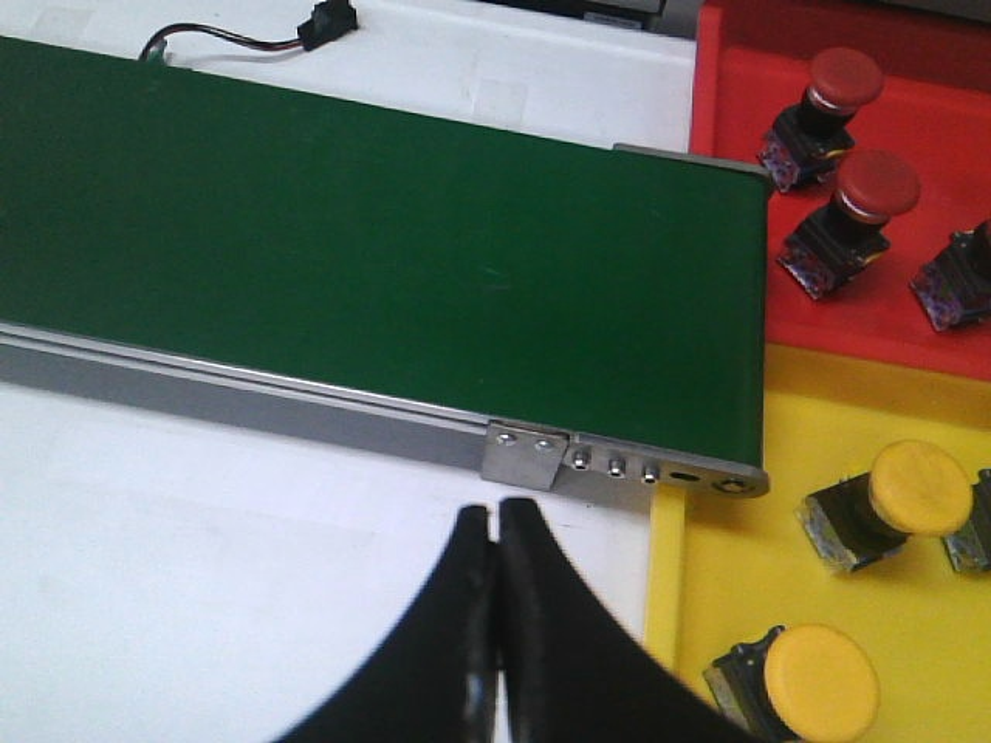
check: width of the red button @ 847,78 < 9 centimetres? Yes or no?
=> yes
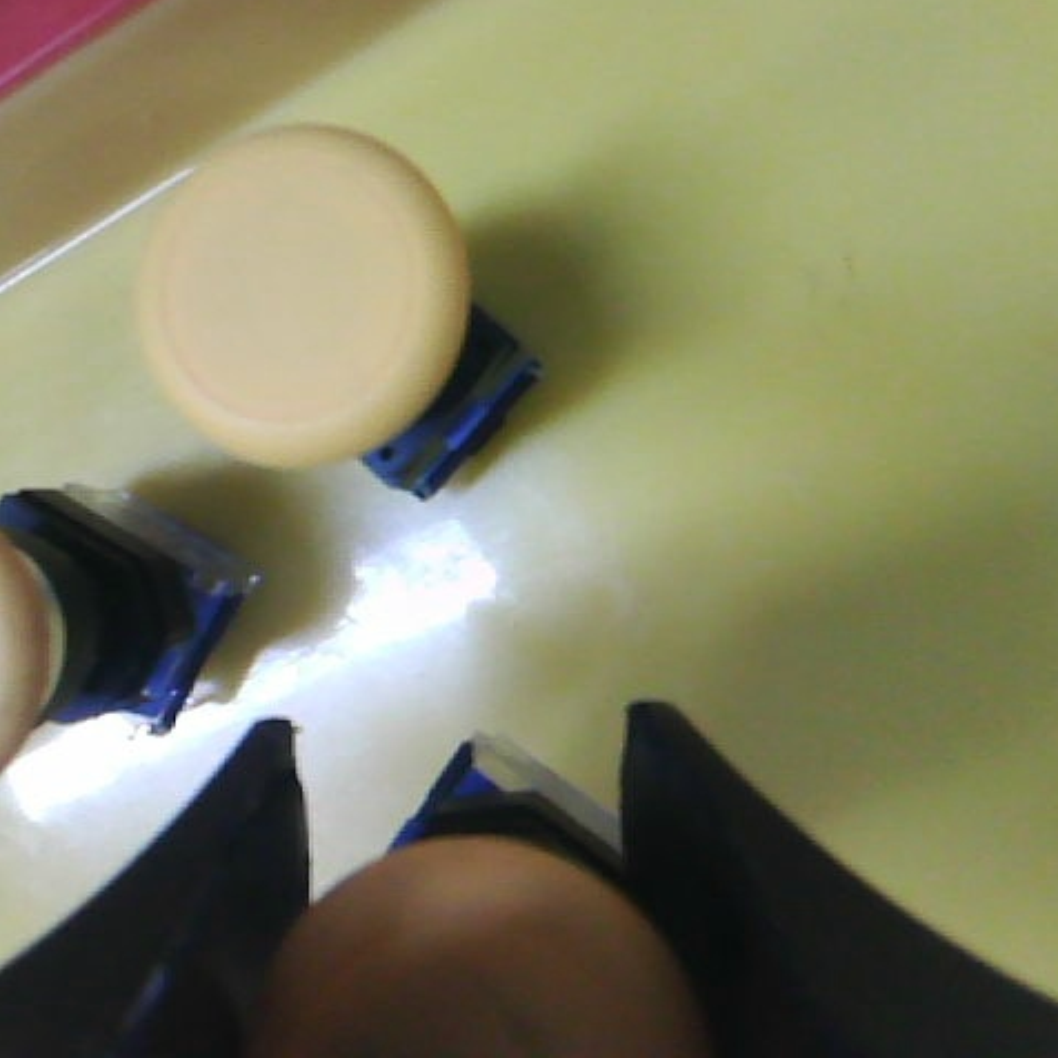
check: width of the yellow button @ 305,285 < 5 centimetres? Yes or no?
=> yes
